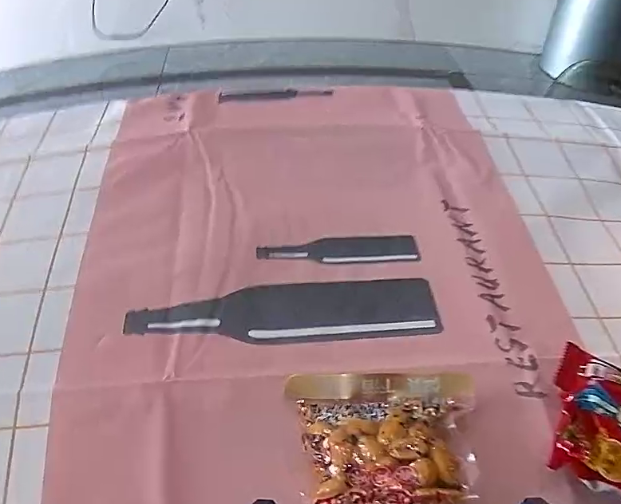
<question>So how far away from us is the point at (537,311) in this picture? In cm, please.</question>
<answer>~34.0 centimeters</answer>
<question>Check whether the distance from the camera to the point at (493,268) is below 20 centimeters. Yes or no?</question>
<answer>no</answer>
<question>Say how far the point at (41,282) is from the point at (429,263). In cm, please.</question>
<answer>~24.4 centimeters</answer>
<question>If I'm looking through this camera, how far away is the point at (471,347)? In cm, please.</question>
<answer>~31.6 centimeters</answer>
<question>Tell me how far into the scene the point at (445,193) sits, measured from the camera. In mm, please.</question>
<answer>~424 millimeters</answer>
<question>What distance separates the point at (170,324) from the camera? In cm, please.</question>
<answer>~32.4 centimeters</answer>
